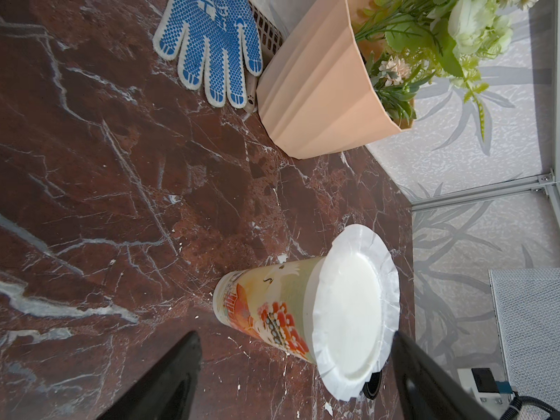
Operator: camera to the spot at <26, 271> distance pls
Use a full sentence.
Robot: Relative to the camera, the spot at <26, 271> sits at a depth of 7.5 inches.
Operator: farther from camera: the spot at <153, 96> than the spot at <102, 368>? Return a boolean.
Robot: true
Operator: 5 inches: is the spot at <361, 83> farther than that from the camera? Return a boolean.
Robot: true
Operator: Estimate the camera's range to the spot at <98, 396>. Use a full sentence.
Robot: In this image, the depth of the spot at <98, 396> is roughly 8.0 inches.
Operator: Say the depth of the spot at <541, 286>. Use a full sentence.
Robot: The scene depth at the spot at <541, 286> is 20.7 inches.
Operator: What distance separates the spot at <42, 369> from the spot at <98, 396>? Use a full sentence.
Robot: The distance separating the spot at <42, 369> and the spot at <98, 396> is roughly 1.8 inches.
